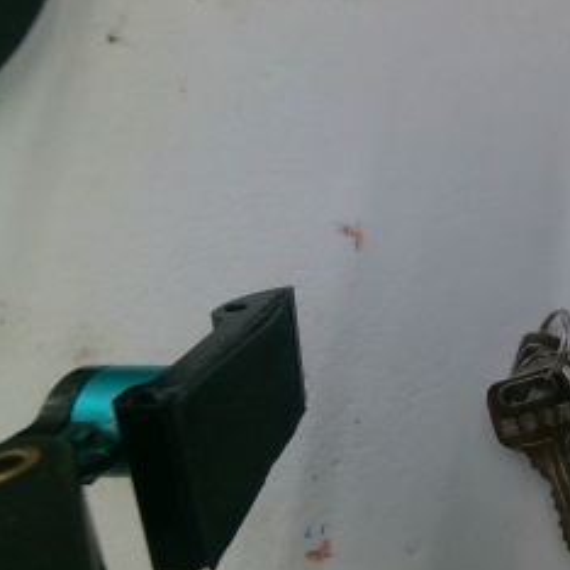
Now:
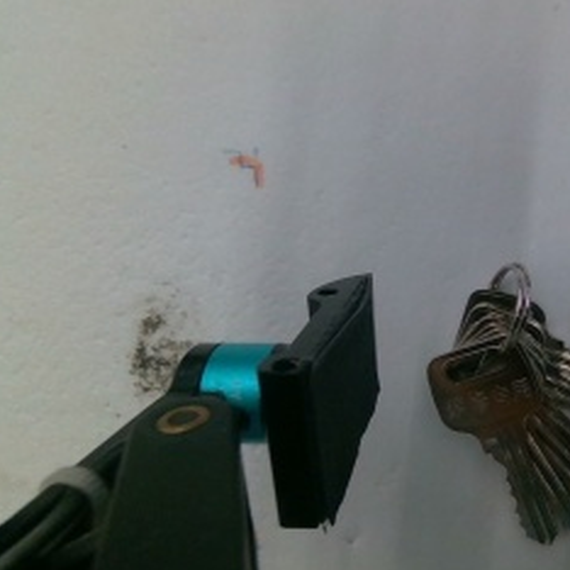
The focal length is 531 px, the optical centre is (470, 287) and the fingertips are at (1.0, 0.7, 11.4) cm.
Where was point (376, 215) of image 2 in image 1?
[449, 273]
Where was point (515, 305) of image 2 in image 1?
[559, 343]
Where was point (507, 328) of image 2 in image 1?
[552, 360]
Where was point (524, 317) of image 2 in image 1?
[567, 353]
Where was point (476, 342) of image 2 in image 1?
[527, 372]
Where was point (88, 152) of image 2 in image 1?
[231, 222]
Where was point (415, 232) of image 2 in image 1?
[480, 287]
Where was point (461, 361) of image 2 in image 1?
[515, 387]
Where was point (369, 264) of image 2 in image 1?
[441, 311]
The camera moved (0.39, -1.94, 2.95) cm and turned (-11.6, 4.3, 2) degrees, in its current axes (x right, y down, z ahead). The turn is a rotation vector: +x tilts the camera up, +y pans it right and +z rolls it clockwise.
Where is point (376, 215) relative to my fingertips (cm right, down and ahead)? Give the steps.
Match in image 1: (449, 273)
Lens distortion: small
With the camera's turn undone = (449, 273) rotated by (11.6, -4.3, -2) degrees = (405, 164)
Shift in y = 164 - 215 = -51 px
Pixels from centre = 164 - 287 = -123 px
Depth = (focal length * move down - pixels from centre * move ahead) / shift = (531 * (-1.94) - (-123) * 2.95) / (-51) = (-1030.14 - (-362.85)) / (-51) = -667.29 / (-51) = 13.1 cm
Right of the camera = (x - centre x) * depth / focal length = (376 - 470) * 13.1 / 531 = -2.3 cm
Down from the camera = (y - centre y) * depth / focal length = (215 - 287) * 13.1 / 531 = -1.8 cm
Offset = (right, down, depth) - fingertips = (-2.3, -1.8, 13.1) - (1.0, 0.7, 11.4) = (-3.3, -2.5, 1.7) cm
Between the fingers? no
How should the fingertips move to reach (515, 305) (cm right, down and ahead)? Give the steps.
Match in image 1: (559, 343)
Lens distortion: small
With the camera's turn undone = (559, 343) rotated by (11.6, -4.3, -2) degrees = (518, 233)
Shift in y = 233 - 305 = -72 px
Pixels from centre = 233 - 287 = -54 px
Depth = (focal length * move down - pixels from centre * move ahead) / shift = (531 * (-1.94) - (-54) * 2.95) / (-72) = (-1030.14 - (-159.3)) / (-72) = -870.84 / (-72) = 12.1 cm
Right of the camera = (x - centre x) * depth / focal length = (515 - 470) * 12.1 / 531 = 1.0 cm
Down from the camera = (y - centre y) * depth / focal length = (305 - 287) * 12.1 / 531 = 0.4 cm
Offset = (right, down, depth) - fingertips = (1.0, 0.4, 12.1) - (1.0, 0.7, 11.4) = (0.0, -0.3, 0.7) cm
Between the fingers? maybe
